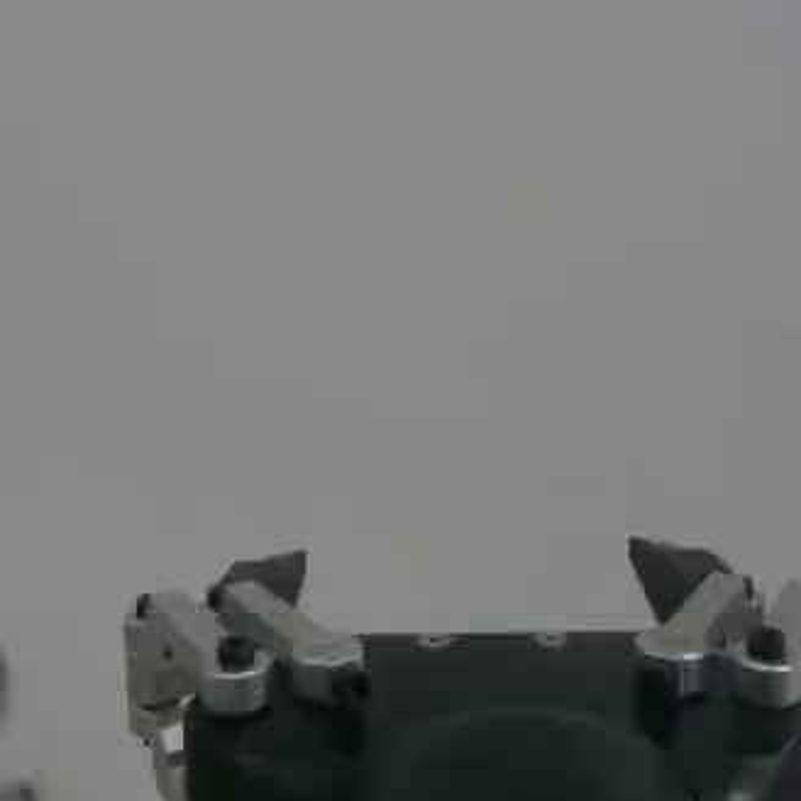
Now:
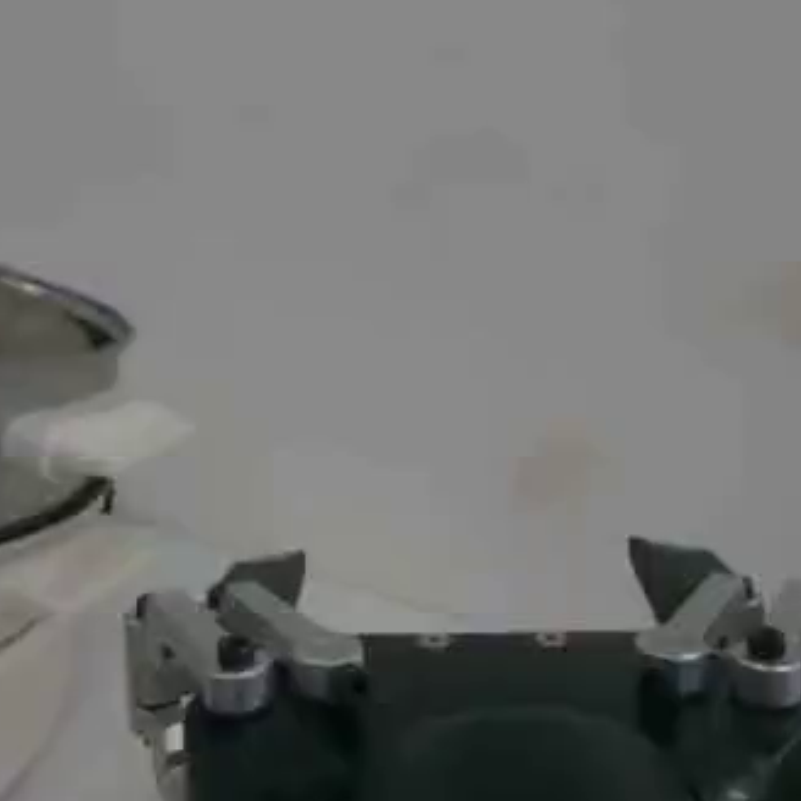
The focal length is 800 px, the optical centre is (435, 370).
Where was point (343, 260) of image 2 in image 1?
[374, 567]
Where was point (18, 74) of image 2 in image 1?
[48, 320]
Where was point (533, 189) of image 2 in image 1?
[613, 511]
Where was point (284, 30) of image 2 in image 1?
[335, 298]
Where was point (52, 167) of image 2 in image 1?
[66, 422]
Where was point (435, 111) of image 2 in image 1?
[499, 404]
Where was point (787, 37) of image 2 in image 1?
out of view
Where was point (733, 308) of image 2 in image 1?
out of view
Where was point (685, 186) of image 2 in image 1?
out of view
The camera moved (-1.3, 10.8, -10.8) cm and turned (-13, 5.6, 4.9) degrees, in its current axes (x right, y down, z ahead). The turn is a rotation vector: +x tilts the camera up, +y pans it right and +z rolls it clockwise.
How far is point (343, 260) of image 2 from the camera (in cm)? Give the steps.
Same point in image 1: (374, 567)
Lens distortion: small
Without the rotation = (374, 567) rotated by (13, -5.6, -4.9) degrees = (306, 391)
Parallax in y = 391 − 260 = 131 px
Pixels from centre = 391 − 370 = 21 px
Depth = (focal length × move down − pixels from centre × move ahead) / parallax = (800 × 10.8 − 21 × (-10.8)) / 131 = (8640 − (-226.8)) / 131 = 8866.8 / 131 = 67.7 cm
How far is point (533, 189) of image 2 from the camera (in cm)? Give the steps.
Same point in image 1: (613, 511)
Lens distortion: small
Without the rotation = (613, 511) rotated by (13, -5.6, -4.9) degrees = (534, 315)
Parallax in y = 315 − 189 = 126 px
Pixels from centre = 315 − 370 = -55 px
Depth = (focal length × move down − pixels from centre × move ahead) / parallax = (800 × 10.8 − (-55) × (-10.8)) / 126 = (8640 − 594) / 126 = 8046 / 126 = 63.9 cm
